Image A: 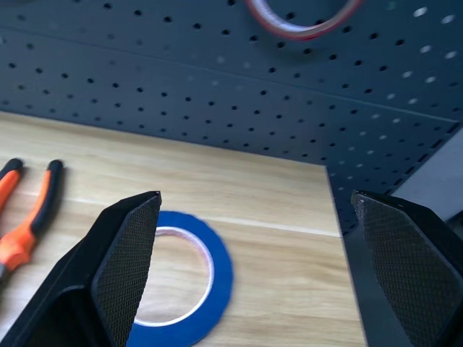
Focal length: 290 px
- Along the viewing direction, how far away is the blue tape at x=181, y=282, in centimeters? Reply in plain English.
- The camera sees the blue tape at x=181, y=282 at a depth of 22.7 centimeters.
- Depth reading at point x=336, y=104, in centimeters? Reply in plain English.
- The distance from the camera to point x=336, y=104 is 28.3 centimeters.
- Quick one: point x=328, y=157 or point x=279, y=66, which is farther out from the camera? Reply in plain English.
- Of the pair point x=279, y=66 and point x=328, y=157, the one farther out is point x=328, y=157.
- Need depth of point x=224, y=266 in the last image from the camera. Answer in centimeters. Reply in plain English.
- The z-distance from the camera to point x=224, y=266 in the last image is 24.0 centimeters.
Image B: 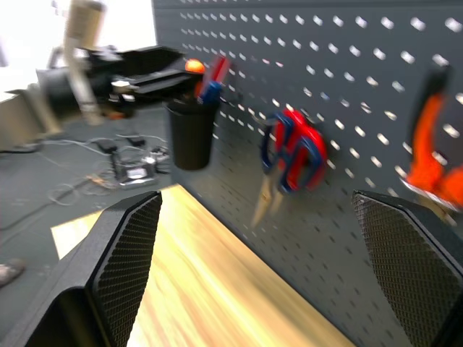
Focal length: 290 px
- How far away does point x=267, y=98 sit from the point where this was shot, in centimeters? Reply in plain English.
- Looking through the camera, point x=267, y=98 is about 33.8 centimeters away.
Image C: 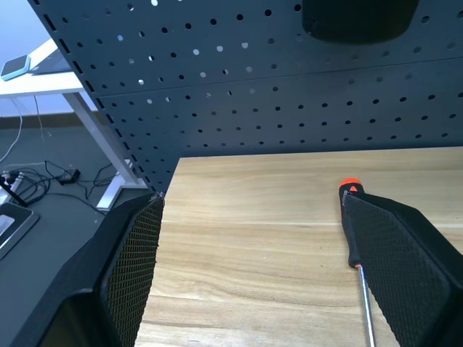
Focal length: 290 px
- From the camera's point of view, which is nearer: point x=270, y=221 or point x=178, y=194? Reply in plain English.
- From the camera's viewpoint, the closer of point x=270, y=221 and point x=178, y=194 is point x=270, y=221.
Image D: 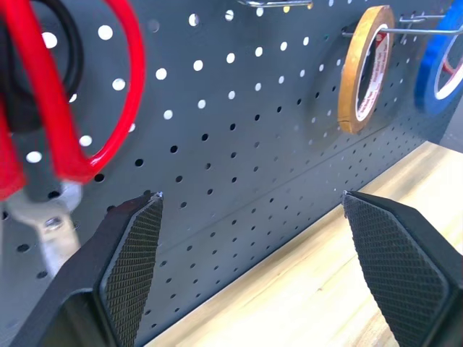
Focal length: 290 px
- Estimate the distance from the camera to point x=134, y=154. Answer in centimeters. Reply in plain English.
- Relative to the camera, point x=134, y=154 sits at a depth of 15.7 centimeters.
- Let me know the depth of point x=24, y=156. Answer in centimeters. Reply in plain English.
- By my estimate, point x=24, y=156 is 12.1 centimeters from the camera.
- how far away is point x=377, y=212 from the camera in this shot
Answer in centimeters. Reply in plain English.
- Point x=377, y=212 sits 8.4 centimeters from the camera.
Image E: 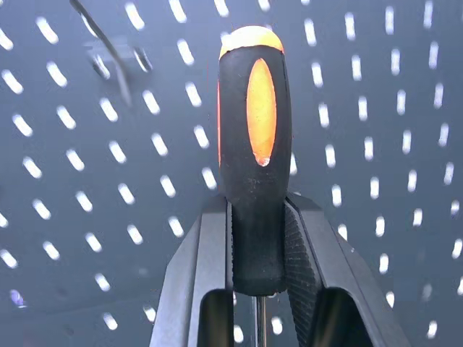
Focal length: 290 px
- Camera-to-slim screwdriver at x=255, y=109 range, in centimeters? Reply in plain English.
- The camera is separated from the slim screwdriver at x=255, y=109 by 8.0 centimeters.
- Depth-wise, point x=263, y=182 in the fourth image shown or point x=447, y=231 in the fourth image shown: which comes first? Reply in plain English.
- Out of point x=263, y=182 in the fourth image shown and point x=447, y=231 in the fourth image shown, closest to the camera is point x=263, y=182 in the fourth image shown.
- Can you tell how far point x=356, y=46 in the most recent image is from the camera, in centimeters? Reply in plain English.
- From where the picture was taken, point x=356, y=46 in the most recent image is about 13.7 centimeters away.
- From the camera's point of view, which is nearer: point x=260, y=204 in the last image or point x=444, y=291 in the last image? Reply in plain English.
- From the camera's viewpoint, the closer of point x=260, y=204 in the last image and point x=444, y=291 in the last image is point x=260, y=204 in the last image.
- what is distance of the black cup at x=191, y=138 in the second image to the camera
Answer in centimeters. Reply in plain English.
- The z-distance from the camera to the black cup at x=191, y=138 in the second image is 37.9 centimeters.
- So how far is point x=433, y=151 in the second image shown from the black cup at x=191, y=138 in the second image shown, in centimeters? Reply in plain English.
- The distance from point x=433, y=151 in the second image shown to the black cup at x=191, y=138 in the second image shown is 26.5 centimeters.
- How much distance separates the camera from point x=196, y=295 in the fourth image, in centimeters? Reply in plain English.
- Looking through the camera, point x=196, y=295 in the fourth image is about 26.9 centimeters away.
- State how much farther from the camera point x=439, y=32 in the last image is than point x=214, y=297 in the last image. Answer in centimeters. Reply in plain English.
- The extra depth of point x=439, y=32 in the last image over point x=214, y=297 in the last image is 7.8 centimeters.
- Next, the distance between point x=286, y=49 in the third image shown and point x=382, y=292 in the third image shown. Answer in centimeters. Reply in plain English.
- The distance of point x=286, y=49 in the third image shown from point x=382, y=292 in the third image shown is about 23.5 centimeters.
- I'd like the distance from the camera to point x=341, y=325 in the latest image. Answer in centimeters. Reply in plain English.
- The distance from the camera to point x=341, y=325 in the latest image is 6.2 centimeters.
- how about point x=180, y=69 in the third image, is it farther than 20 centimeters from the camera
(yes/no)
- Yes.
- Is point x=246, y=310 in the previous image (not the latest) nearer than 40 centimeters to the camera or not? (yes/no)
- Yes.
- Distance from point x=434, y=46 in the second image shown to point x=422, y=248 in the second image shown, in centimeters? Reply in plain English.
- The vector from point x=422, y=248 in the second image shown to point x=434, y=46 in the second image shown has a length of 18.4 centimeters.
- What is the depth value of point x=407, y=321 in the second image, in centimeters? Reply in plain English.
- Measured from the camera, point x=407, y=321 in the second image is 7.5 centimeters away.
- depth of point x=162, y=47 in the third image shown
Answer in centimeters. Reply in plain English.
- Point x=162, y=47 in the third image shown lies at roughly 28.3 centimeters from the camera.
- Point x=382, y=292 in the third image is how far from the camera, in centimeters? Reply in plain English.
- The camera's distance to point x=382, y=292 in the third image comes out to 7.8 centimeters.
